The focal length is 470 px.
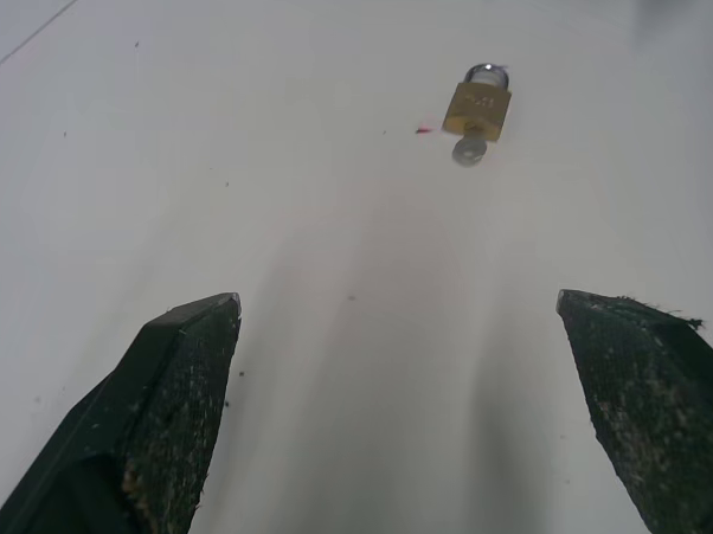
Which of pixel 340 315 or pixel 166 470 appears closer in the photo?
pixel 166 470

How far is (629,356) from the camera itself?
76 mm

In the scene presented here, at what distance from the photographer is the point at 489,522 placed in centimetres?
12.2

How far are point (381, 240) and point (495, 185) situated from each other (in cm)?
5.1

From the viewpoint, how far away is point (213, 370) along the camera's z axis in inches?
3.39

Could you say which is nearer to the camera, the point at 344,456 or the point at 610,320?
the point at 610,320

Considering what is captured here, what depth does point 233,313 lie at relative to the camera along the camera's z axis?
100mm

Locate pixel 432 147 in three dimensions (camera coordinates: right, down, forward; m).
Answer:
(0.031, -0.049, 0.192)

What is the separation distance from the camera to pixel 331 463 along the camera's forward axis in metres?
0.131

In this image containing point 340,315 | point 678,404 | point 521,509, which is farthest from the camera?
point 340,315

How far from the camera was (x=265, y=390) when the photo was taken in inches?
5.65

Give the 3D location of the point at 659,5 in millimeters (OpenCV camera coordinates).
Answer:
(151, -131, 229)

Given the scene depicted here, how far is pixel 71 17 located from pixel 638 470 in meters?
0.324

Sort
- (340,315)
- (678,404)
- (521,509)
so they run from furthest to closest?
1. (340,315)
2. (521,509)
3. (678,404)

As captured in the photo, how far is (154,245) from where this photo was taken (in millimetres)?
171

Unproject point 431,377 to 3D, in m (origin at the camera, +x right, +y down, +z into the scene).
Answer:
(0.023, 0.034, 0.143)

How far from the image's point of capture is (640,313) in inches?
3.10

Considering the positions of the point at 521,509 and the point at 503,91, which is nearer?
the point at 521,509

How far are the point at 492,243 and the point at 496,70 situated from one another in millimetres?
91

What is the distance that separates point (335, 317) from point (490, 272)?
5.5 cm

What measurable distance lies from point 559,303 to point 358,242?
0.082 meters

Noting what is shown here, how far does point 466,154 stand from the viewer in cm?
18.8

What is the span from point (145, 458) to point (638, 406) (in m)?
0.074
